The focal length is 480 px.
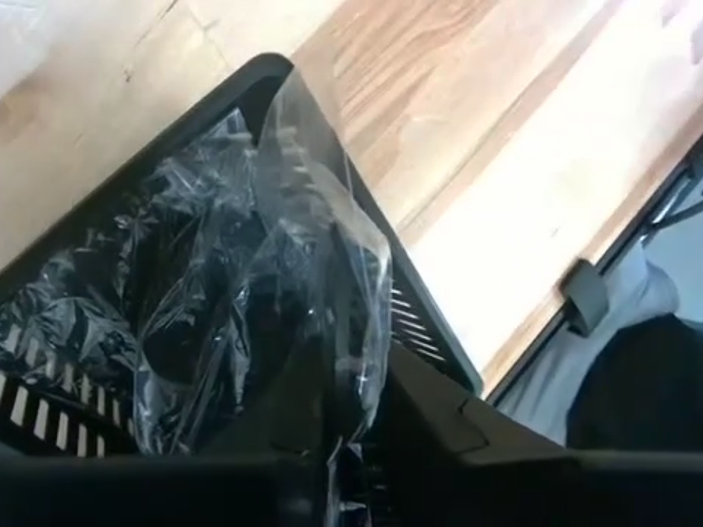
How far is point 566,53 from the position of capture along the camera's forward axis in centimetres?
24.9

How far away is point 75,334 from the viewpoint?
125 millimetres

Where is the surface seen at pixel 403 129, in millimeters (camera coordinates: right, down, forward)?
(22, -57, 206)

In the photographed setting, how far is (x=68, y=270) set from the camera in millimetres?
118

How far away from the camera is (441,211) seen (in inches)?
9.16

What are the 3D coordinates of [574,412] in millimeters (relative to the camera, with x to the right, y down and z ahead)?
(343, 230, 759)

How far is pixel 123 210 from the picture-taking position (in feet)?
0.364

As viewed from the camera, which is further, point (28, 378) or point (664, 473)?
point (28, 378)

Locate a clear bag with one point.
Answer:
(321, 249)

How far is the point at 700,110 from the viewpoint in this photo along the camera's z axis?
343 mm

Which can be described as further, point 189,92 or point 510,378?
point 510,378

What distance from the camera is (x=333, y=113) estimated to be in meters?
0.183

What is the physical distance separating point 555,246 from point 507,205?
58 mm

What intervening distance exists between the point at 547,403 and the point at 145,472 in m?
0.813

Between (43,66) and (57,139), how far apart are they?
0.020m

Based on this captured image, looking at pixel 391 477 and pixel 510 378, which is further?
pixel 510 378

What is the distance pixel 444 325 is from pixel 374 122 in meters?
0.087

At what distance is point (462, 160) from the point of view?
0.231 m
